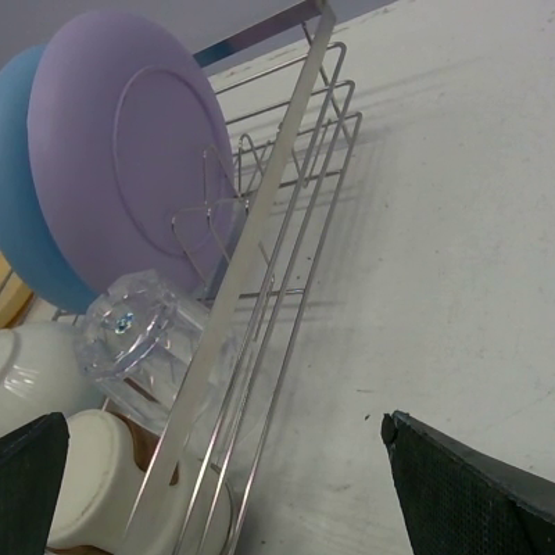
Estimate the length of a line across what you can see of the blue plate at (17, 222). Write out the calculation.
Real span: about 14.9 cm
Edge pixels: (2, 70), (49, 301)
Span in pixels = sqrt((49 - 2)^2 + (301 - 70)^2) = 236 px
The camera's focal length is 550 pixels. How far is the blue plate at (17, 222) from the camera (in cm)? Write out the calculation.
Distance = focal length * real span / span in pixels = 550 * 14.9 / 236 = 34.7 cm
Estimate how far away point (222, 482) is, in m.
0.27
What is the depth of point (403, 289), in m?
0.34
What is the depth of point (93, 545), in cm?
23.4
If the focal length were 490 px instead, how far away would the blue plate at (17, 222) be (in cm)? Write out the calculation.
Distance = focal length * real span / span in pixels = 490 * 14.9 / 236 = 30.9 cm
